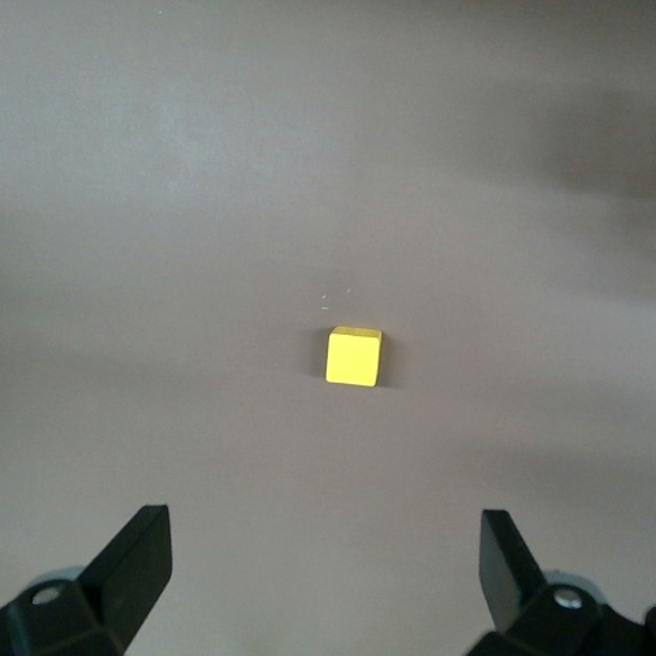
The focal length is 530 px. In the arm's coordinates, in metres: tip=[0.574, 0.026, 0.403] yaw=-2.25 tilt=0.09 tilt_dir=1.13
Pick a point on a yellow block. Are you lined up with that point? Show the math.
Yellow block: at (354, 347)
Where the gripper would land: (383, 339)
Error right in the image: about -0.028 m
Error up in the image: about -0.006 m
Image right, in the arm's axes = (cos(yaw), sin(yaw)) = (cos(-2.25), sin(-2.25)) = (-0.628, -0.778)
Image up, in the arm's axes = (-sin(yaw), cos(yaw)) = (0.778, -0.628)
Move = error right * image right + error up * image up = -0.028 * (-0.628, -0.778) + (-0.006) * (0.778, -0.628) = (0.013, 0.026) m
New position = tip + move = (0.574, 0.026) + (0.013, 0.026) = (0.587, 0.052) m
Distance to move = sqrt(0.013^2 + 0.026^2) = 0.029 m
Lined up (within 0.02 m)? 0.029 >= 0.02, so no
